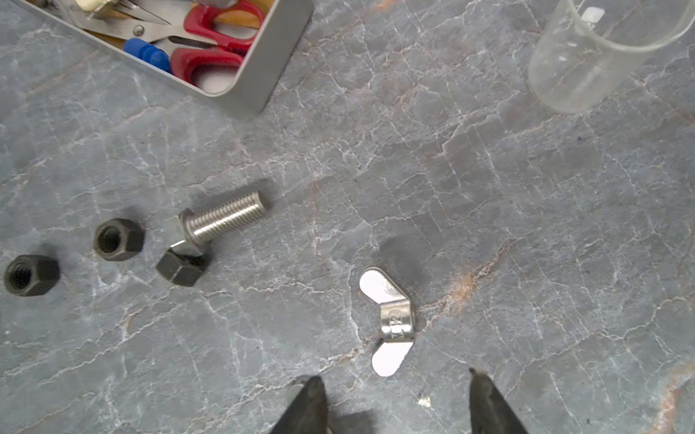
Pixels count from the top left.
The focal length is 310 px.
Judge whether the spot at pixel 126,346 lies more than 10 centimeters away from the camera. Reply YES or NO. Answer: YES.
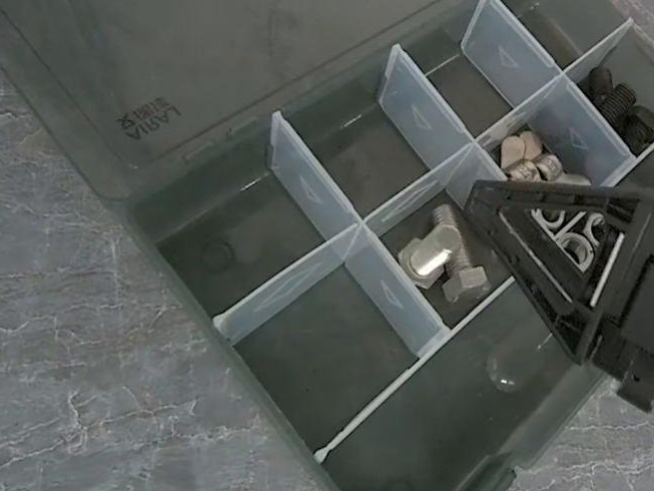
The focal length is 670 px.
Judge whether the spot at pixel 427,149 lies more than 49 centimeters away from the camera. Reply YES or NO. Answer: NO.
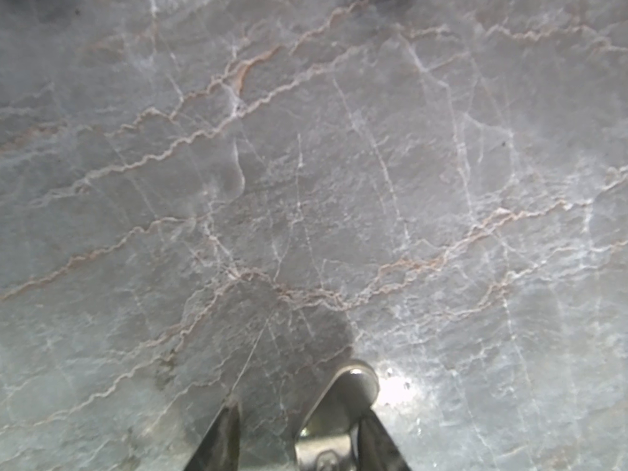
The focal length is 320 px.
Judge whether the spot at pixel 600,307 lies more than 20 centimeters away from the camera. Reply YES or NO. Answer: NO.
